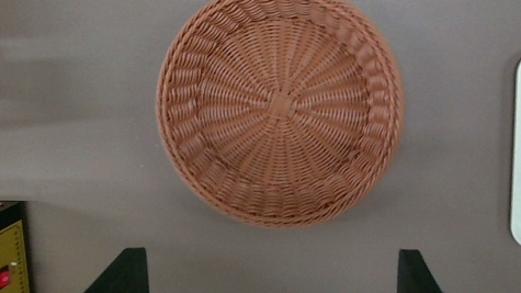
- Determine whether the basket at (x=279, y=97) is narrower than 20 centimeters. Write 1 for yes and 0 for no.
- 0
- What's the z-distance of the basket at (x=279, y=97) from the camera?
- Approximately 543 millimeters
